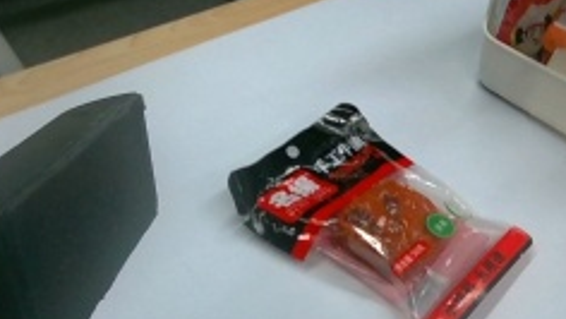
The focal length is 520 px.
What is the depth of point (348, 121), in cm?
35.5
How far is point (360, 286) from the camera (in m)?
0.282
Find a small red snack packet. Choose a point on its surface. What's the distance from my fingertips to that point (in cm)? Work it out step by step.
Where the fingertips would meet: pixel (380, 119), depth ≈ 10.8 cm
Small red snack packet: pixel (336, 197), depth ≈ 30.5 cm
Forward = object depth − fingertip depth = 30.5 − 10.8 = 19.7 cm
Right of the fingertips ≈ -1.6 cm
Down from the fingertips ≈ 3.7 cm
Total distance = √(forward² + right² + down²) = √(19.7² + (-1.6)² + 3.7²) = 20.1 cm
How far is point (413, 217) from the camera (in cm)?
29.9
